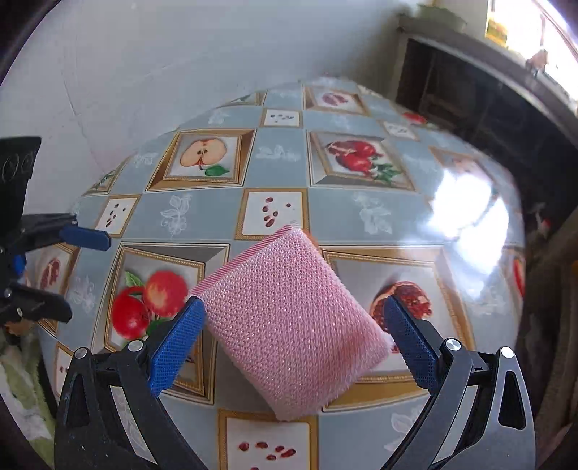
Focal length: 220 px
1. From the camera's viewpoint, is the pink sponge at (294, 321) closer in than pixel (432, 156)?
Yes
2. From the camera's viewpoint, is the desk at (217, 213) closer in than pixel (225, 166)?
Yes
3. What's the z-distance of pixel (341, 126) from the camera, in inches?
I'd say 12.9 inches.
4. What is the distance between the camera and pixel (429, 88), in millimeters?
Approximately 920 millimeters.
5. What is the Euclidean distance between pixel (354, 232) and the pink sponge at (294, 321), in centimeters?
It's about 12.1 centimeters.
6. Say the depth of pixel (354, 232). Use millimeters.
Around 204 millimeters.
